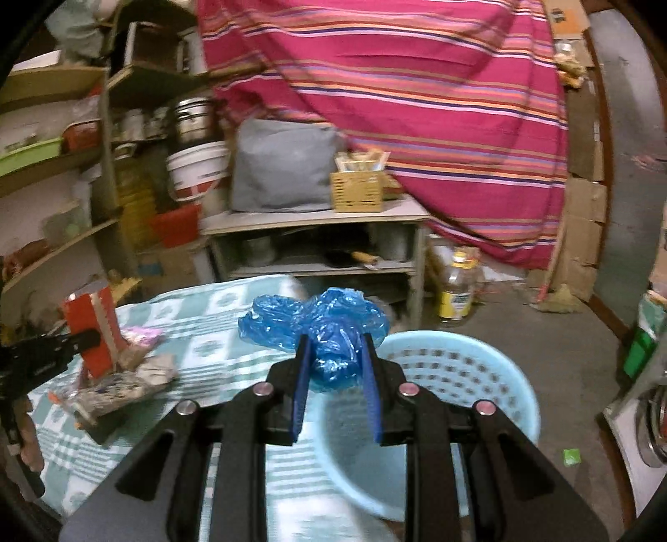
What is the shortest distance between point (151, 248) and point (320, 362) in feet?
3.441

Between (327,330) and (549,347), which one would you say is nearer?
(327,330)

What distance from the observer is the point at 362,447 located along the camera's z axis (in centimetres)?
30.8

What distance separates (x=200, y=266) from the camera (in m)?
0.794

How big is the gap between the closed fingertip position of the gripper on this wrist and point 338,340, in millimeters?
7

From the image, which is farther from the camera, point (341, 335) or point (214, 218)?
point (214, 218)

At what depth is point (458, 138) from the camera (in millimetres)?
905

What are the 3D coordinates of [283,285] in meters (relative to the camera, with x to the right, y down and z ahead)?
(-0.107, 0.024, 0.535)

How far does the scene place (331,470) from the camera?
0.565 ft

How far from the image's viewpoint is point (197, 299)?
51.2cm

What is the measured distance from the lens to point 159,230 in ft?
2.651

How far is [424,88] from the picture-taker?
843mm

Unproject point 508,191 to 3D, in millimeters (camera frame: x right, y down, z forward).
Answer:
(834, -391, 976)

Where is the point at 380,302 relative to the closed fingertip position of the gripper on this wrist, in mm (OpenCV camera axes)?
(180, 78, 867)

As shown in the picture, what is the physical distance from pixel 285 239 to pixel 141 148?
861 mm

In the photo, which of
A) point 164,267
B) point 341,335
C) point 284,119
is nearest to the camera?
point 341,335

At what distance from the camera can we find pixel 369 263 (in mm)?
721

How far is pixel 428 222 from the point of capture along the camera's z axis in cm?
114.1

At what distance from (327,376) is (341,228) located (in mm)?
981

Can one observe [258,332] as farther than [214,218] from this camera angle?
No

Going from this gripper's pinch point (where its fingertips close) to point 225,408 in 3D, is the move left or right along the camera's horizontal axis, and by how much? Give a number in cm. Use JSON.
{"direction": "left", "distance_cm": 3.3}

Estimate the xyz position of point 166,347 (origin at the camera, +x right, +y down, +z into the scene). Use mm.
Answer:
(-302, 132, 376)

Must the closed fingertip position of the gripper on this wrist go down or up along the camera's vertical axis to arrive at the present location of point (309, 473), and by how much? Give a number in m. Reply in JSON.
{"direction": "down", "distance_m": 0.148}

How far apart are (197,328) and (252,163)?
65.0 centimetres

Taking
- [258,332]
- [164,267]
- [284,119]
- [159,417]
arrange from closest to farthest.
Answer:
[258,332]
[159,417]
[164,267]
[284,119]

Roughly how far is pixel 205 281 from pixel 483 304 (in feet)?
4.240

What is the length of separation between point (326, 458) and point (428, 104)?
1194 millimetres
